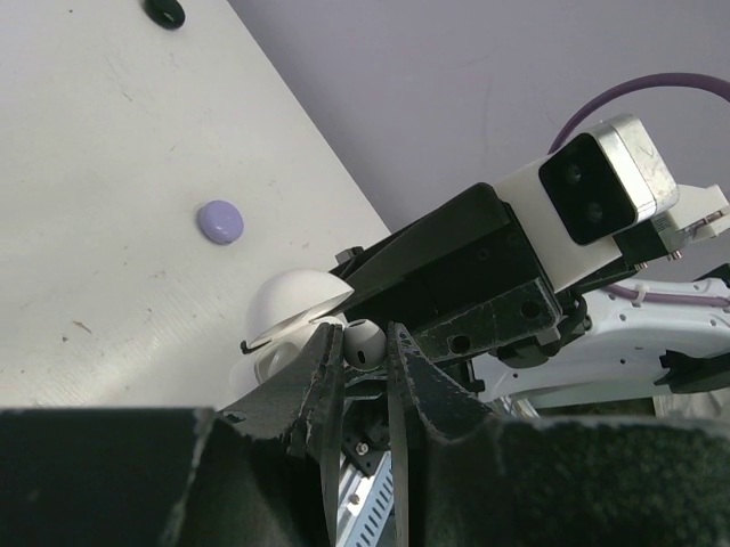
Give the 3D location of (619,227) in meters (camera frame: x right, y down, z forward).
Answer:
(0.100, -0.020, 0.174)

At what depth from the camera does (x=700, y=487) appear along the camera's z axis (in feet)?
0.099

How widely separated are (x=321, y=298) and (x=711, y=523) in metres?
0.126

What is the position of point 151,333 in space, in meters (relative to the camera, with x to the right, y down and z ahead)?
(-0.191, 0.049, 0.396)

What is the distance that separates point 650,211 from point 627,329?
22.7 centimetres

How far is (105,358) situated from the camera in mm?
361

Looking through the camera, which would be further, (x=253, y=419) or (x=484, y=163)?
(x=484, y=163)

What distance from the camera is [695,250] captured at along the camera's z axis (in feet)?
2.076

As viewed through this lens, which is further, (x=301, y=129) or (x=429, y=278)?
(x=301, y=129)

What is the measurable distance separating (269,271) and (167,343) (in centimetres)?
15.7

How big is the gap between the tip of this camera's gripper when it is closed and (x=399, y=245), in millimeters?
56

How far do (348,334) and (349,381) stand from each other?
4.3 cm

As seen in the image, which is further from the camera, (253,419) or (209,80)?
(209,80)

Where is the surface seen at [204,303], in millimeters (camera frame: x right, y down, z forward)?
(-161, 26, 448)

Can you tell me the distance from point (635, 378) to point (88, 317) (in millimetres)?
519

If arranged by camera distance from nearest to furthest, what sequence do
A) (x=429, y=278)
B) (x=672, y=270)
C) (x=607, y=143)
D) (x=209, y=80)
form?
(x=607, y=143)
(x=429, y=278)
(x=209, y=80)
(x=672, y=270)

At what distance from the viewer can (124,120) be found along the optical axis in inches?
18.22

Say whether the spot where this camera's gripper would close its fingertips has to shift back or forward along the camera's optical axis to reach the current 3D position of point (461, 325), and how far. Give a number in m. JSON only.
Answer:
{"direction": "forward", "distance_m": 0.040}

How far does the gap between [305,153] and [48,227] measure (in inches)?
15.06

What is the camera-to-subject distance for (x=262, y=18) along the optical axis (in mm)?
713

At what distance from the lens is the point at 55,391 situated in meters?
0.326

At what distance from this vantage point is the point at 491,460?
0.039m

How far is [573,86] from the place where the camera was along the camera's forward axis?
1.962 feet

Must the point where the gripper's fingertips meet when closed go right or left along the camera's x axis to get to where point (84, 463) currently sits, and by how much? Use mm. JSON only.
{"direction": "left", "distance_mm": 20}

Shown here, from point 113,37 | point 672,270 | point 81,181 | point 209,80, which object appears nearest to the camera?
point 81,181

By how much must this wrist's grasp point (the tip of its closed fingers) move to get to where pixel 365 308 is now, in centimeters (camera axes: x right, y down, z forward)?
(0.0, -0.3, 8.0)

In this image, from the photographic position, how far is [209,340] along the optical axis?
0.436 metres
